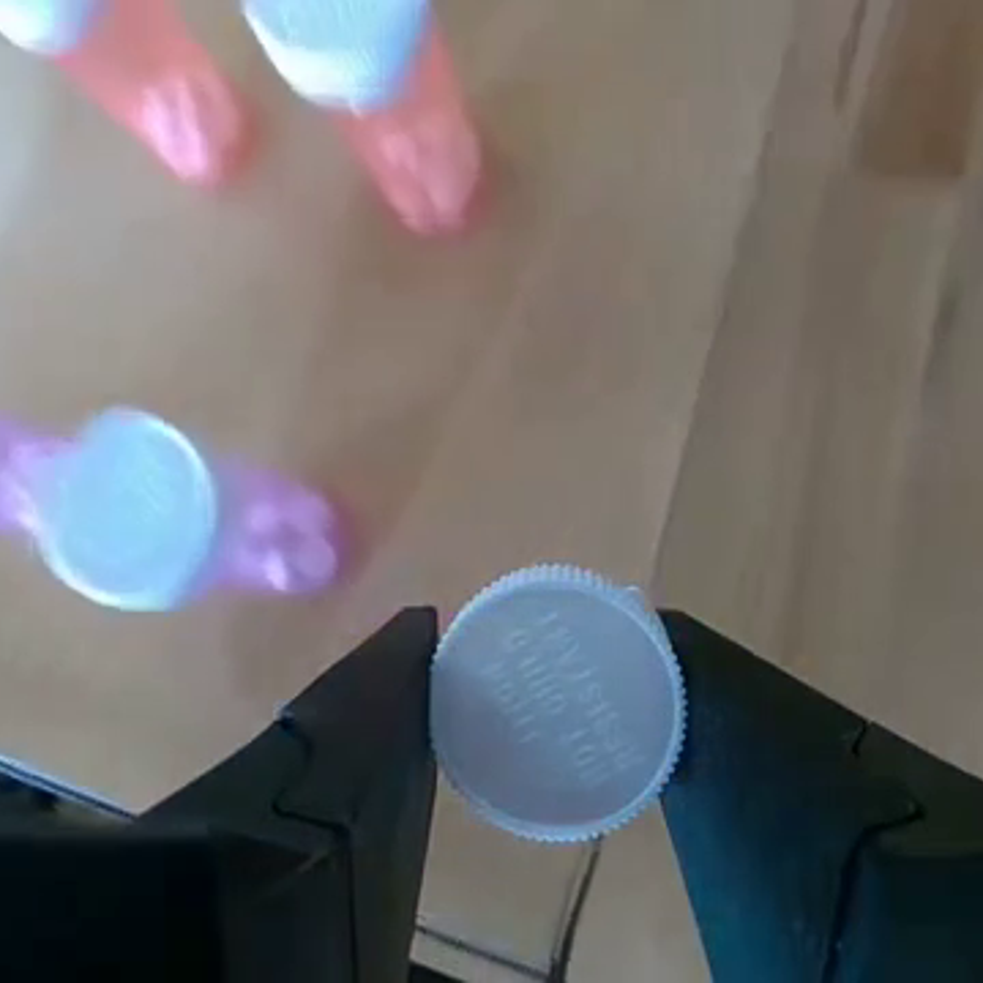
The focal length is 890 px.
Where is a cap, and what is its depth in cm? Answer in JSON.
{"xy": [558, 722], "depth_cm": 8.7}
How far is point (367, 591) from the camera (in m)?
0.177
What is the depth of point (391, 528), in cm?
17.8
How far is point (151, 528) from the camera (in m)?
0.121
